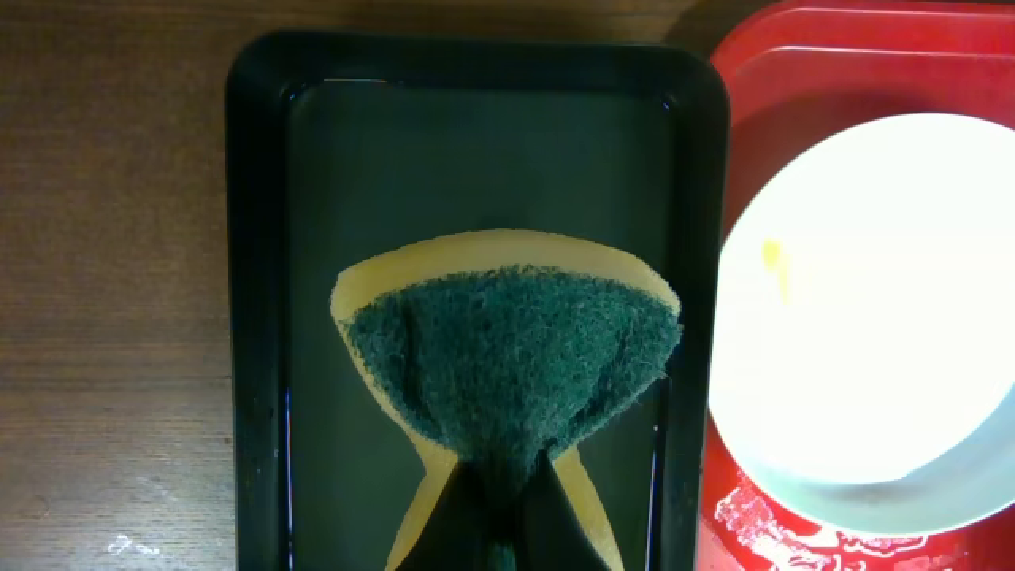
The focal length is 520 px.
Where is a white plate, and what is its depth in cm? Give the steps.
Pixel: (861, 398)
Opposite edges: (862, 124), (862, 532)
Size in the image = 532 - 124 = 408 px
Physical size ≈ 18.5 cm
Depth = focal length · physical size / size in the image = 520 · 18.5 / 408 = 23.6 cm
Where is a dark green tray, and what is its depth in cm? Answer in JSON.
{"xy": [409, 140], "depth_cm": 22.8}
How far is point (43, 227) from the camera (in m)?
0.232
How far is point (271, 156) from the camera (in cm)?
21.6
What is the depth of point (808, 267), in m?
0.238
